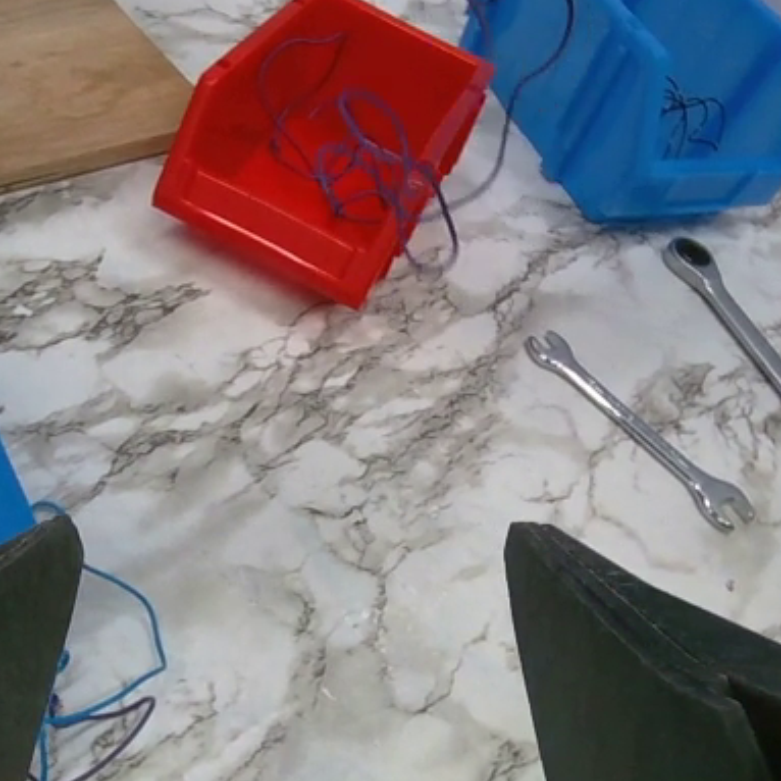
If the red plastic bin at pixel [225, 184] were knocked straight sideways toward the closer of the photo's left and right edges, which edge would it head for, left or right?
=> left
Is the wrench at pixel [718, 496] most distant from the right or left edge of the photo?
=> left
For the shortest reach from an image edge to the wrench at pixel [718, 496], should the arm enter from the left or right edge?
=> right
